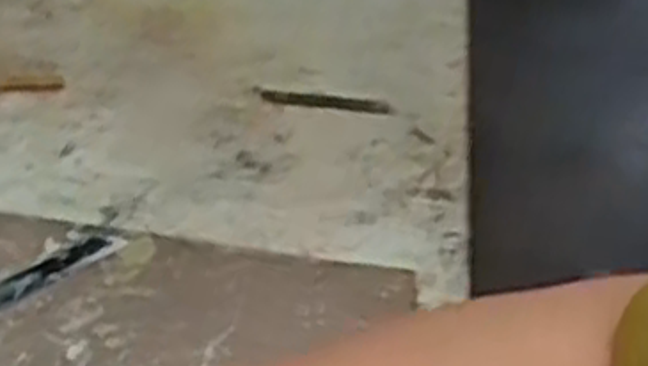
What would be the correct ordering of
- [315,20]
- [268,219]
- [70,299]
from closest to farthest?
[70,299]
[268,219]
[315,20]

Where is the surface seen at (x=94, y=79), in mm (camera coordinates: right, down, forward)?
(-173, -78, 886)

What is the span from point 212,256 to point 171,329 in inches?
2.79

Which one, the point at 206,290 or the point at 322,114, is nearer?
the point at 206,290

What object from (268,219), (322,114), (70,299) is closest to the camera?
(70,299)

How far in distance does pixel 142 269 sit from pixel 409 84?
0.293m

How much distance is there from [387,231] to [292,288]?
105 mm

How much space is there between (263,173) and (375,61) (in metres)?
0.163

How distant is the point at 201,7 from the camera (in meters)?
1.040

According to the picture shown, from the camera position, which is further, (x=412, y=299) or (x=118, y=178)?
(x=118, y=178)

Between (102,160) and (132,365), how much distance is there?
208 millimetres

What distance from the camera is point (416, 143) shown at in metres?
0.835

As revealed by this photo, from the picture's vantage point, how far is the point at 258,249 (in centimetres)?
71.8

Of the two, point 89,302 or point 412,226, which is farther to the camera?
point 412,226

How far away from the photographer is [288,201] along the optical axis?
765 millimetres

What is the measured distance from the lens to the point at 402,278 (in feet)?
2.270

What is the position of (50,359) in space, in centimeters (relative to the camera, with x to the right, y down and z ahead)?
(-14.4, 9.3, 61.7)

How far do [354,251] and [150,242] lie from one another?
0.426 ft

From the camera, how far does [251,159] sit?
2.667 feet

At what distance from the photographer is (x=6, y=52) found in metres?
0.906

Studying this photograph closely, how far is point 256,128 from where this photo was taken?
83.9cm

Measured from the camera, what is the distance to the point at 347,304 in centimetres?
66.1

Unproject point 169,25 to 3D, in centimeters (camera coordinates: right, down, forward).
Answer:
(-13.4, -13.7, 102.4)
